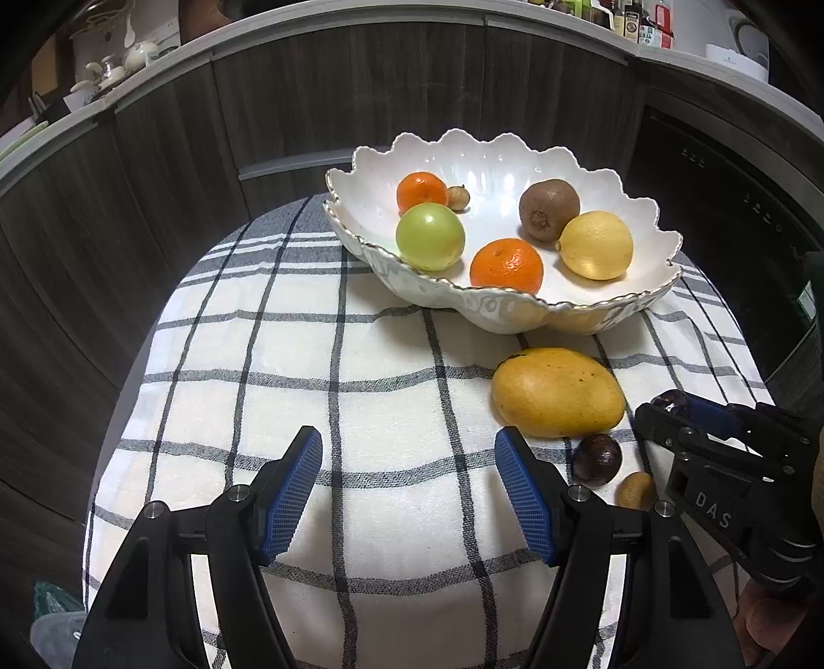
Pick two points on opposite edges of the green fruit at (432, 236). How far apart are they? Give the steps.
True size ≈ 4.7 cm
Opposite edges: (395, 236), (464, 236)
Size in pixels = 464 - 395 = 69 px
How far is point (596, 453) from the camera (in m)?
0.127
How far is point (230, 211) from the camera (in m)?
0.700
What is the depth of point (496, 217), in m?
0.282
